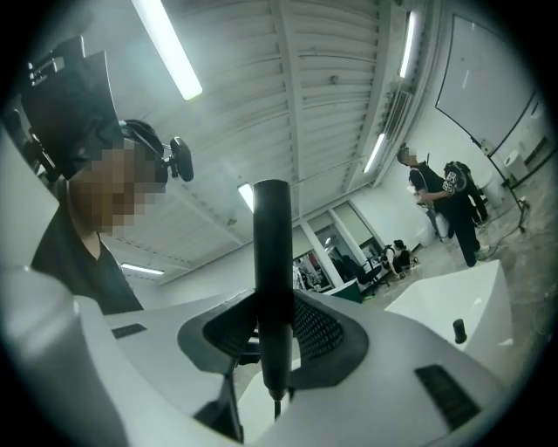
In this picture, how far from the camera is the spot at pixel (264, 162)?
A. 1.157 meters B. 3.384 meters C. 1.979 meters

C

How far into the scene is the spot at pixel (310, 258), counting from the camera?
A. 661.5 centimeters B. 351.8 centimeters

B

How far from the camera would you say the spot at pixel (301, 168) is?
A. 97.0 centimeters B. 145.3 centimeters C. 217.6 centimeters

C

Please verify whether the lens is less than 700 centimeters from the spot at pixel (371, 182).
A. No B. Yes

B

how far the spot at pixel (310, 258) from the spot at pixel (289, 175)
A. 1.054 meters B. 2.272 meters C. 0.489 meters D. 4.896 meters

B

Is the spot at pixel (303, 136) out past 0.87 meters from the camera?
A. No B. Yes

B

